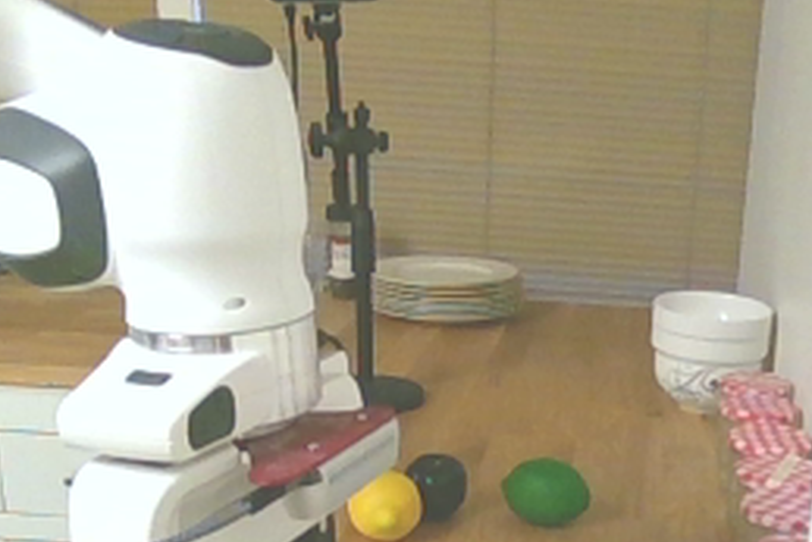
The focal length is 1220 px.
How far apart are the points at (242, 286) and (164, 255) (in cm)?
3.5
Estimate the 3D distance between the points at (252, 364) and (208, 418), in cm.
3.3
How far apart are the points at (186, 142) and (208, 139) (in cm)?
0.9
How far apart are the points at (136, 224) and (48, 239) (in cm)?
5.0
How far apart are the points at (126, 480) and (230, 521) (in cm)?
6.8
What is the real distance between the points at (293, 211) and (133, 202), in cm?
6.8
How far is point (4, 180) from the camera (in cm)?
55.5
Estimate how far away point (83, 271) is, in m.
0.556
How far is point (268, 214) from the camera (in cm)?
53.5
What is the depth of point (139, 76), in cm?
51.2
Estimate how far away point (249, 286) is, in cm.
54.2
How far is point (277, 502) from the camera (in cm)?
61.0
